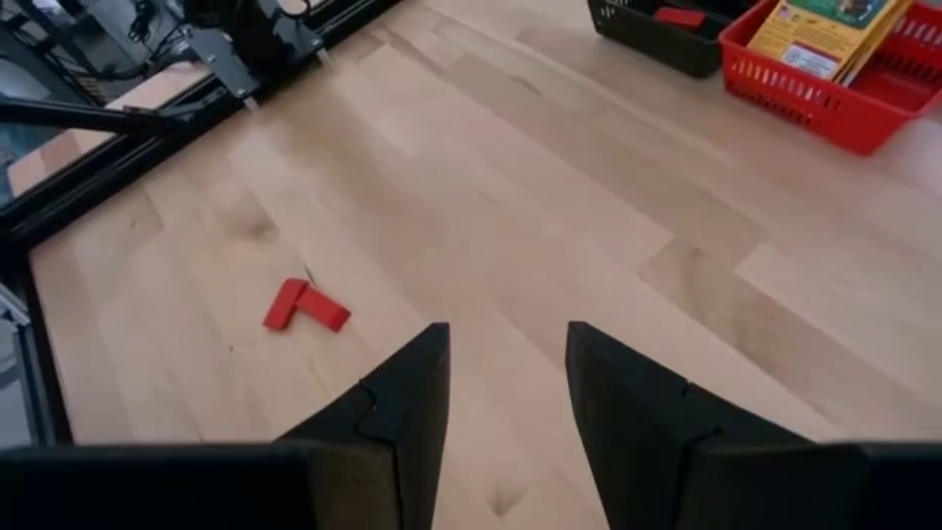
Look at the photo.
Depth-wise, along the approach, the red tray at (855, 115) lies in front of the fingers by 27.1 centimeters.
To line the gripper up with the red tray, it needs to move 27.6 centimeters right.
